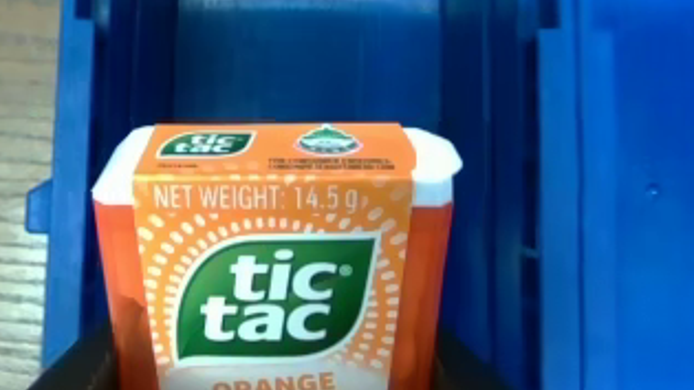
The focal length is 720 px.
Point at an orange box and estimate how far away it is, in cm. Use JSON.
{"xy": [278, 223], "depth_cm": 6.8}
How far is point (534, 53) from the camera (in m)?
0.14
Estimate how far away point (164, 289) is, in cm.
7.1
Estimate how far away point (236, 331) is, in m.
0.07
